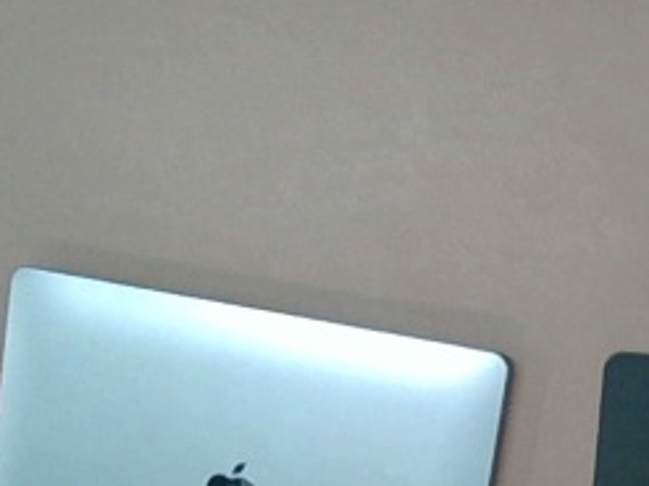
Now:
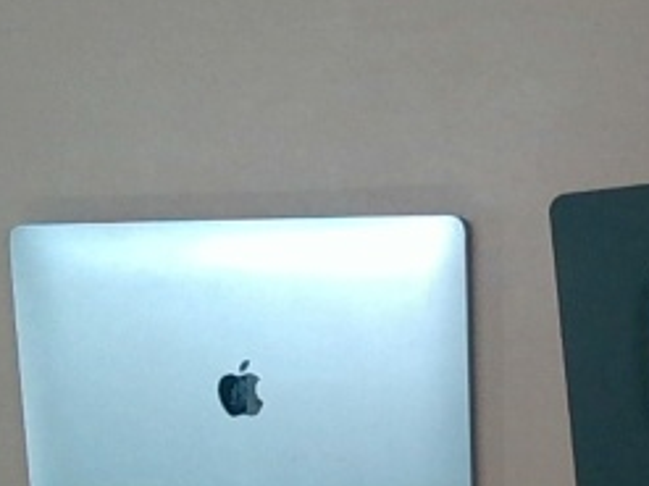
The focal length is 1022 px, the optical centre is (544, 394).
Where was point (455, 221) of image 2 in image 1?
[499, 360]
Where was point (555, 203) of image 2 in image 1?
[612, 360]
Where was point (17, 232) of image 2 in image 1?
[21, 274]
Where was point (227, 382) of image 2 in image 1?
[217, 482]
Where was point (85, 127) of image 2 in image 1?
[115, 176]
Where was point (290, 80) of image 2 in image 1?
[346, 169]
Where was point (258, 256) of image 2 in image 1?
[276, 353]
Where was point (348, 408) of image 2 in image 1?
out of view
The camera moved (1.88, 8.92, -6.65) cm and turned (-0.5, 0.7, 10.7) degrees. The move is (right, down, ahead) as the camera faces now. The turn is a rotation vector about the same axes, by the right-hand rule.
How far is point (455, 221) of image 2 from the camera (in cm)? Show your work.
Same point in image 1: (499, 360)
Lens distortion: small
Without the rotation = (499, 360) rotated by (0.5, -0.7, -10.7) degrees = (480, 361)
Disparity in y = 361 − 221 = 140 px
Pixels from centre = 361 − 394 = -33 px
Depth = (focal length × move down − pixels from centre × move ahead) ÷ disparity = (1022 × 8.92 − (-33) × (-6.65)) ÷ 140 = (9116.24 − 219.45) ÷ 140 = 8896.79 ÷ 140 = 63.5 cm
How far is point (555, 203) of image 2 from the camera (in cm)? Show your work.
Same point in image 1: (612, 360)
Lens distortion: small
Without the rotation = (612, 360) rotated by (0.5, -0.7, -10.7) degrees = (591, 340)
Disparity in y = 340 − 203 = 137 px
Pixels from centre = 340 − 394 = -54 px
Depth = (focal length × move down − pixels from centre × move ahead) ÷ disparity = (1022 × 8.92 − (-54) × (-6.65)) ÷ 137 = (9116.24 − 359.1) ÷ 137 = 8757.14 ÷ 137 = 63.9 cm
